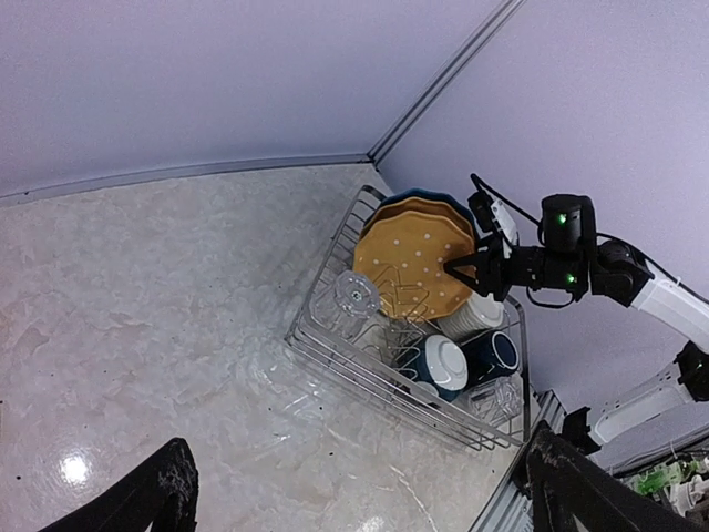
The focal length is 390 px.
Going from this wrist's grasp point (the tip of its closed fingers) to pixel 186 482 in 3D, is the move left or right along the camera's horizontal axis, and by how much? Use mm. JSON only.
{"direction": "left", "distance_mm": 47}

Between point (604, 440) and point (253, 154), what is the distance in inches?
32.61

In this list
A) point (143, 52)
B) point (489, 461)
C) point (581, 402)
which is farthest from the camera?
point (581, 402)

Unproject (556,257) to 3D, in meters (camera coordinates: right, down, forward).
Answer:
(0.259, -0.012, 0.461)

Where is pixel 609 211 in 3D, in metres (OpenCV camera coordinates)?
(0.512, -0.112, 0.670)

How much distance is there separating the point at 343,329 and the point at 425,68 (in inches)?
23.93

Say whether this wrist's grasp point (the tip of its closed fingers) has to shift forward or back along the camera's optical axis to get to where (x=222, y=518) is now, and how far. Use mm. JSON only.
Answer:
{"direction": "forward", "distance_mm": 242}

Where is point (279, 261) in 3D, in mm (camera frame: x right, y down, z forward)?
(-116, -9, 589)

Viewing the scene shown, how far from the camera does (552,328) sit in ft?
2.622

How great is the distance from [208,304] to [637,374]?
0.855 meters

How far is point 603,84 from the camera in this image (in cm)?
61.5

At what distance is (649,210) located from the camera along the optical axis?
2.012ft

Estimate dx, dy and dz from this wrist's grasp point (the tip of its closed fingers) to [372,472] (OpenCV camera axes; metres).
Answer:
(0.021, 0.221, 0.375)

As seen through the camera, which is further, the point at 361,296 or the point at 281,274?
the point at 281,274

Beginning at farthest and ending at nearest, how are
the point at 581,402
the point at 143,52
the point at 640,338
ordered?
1. the point at 581,402
2. the point at 640,338
3. the point at 143,52

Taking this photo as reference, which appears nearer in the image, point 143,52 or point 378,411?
point 143,52

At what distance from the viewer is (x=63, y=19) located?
0.866 ft

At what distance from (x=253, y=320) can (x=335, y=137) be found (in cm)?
48.2

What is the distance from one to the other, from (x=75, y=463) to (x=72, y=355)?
0.386 feet

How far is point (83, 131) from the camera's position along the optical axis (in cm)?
40.5

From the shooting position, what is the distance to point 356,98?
73.3 cm

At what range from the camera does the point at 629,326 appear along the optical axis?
683 millimetres

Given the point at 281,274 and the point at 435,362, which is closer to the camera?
the point at 435,362

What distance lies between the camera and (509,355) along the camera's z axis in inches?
23.64

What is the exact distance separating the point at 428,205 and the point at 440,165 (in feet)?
1.217

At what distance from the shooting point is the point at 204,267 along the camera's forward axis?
0.505 m

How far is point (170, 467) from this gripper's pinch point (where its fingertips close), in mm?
49
